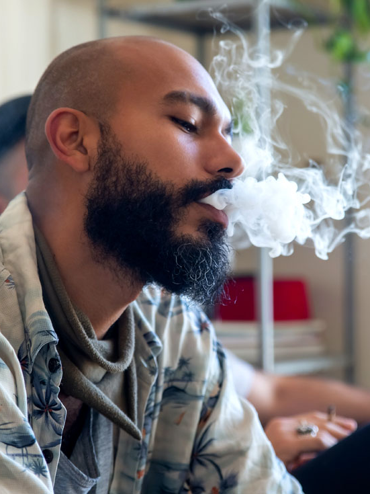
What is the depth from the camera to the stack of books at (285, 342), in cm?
230.1
